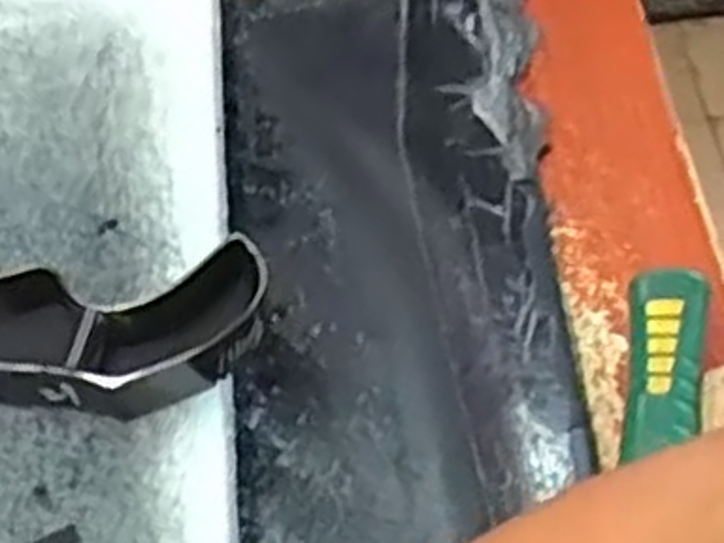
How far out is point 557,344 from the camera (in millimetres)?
538

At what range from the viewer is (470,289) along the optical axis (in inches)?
22.16

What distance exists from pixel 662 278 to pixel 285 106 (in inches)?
8.70

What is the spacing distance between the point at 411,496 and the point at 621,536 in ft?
0.57

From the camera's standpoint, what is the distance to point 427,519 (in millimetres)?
511

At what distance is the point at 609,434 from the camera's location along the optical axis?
0.52 m

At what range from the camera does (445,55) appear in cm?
63.9

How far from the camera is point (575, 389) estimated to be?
0.53 metres

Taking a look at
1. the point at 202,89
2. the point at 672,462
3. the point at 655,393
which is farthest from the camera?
the point at 202,89

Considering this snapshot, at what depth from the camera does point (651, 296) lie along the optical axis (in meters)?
0.52

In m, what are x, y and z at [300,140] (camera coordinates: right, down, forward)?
(-0.031, -0.066, 0.636)

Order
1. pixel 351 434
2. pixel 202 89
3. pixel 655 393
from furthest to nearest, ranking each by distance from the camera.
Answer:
pixel 202 89
pixel 351 434
pixel 655 393

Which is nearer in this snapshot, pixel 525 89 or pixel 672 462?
pixel 672 462

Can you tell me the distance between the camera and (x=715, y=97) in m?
2.01

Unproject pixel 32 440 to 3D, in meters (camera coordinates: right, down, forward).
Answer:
(-0.135, 0.069, 0.506)

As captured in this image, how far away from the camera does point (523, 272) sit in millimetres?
555

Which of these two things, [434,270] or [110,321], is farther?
[434,270]

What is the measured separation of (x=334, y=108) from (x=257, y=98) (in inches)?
1.60

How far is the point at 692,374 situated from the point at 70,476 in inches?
9.79

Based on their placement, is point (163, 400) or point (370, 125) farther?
point (370, 125)

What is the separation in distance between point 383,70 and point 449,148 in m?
0.07

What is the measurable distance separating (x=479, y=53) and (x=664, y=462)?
311 millimetres

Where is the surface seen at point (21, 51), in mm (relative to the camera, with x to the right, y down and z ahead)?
(-173, -112, 633)
